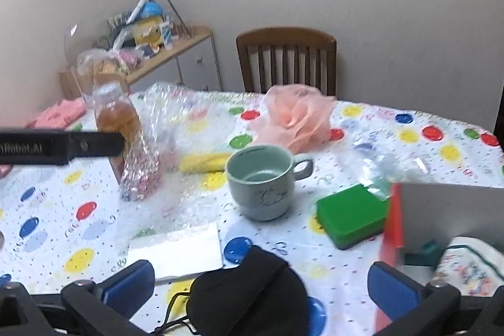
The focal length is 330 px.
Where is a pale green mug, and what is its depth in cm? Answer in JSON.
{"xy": [261, 169], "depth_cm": 46.4}
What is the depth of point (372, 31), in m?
1.14
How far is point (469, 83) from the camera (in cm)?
110.4
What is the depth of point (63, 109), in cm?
85.4
